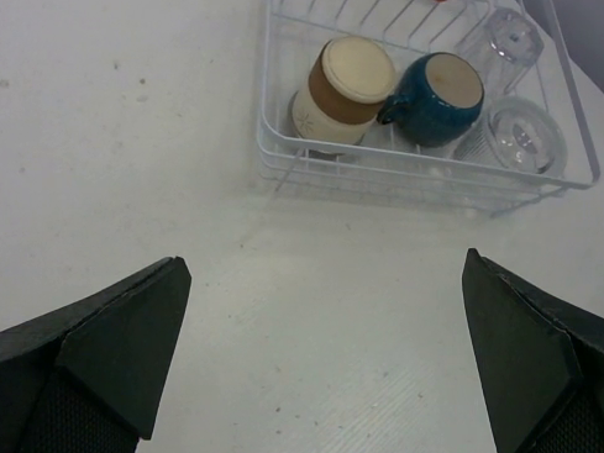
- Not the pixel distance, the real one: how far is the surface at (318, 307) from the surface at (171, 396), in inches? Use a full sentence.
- The segment joining the surface at (318, 307) and the surface at (171, 396) has a length of 5.2 in.
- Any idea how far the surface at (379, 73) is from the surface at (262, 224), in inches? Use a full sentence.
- The surface at (379, 73) and the surface at (262, 224) sit about 6.4 in from each other.
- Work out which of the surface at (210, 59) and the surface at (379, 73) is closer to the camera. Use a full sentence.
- Between the surface at (210, 59) and the surface at (379, 73), the one more in the foreground is the surface at (379, 73).
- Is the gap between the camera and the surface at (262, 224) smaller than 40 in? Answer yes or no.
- yes
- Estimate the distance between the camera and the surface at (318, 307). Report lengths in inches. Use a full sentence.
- In camera coordinates, the surface at (318, 307) has a depth of 16.2 in.
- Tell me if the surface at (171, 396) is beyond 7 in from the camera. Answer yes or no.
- yes
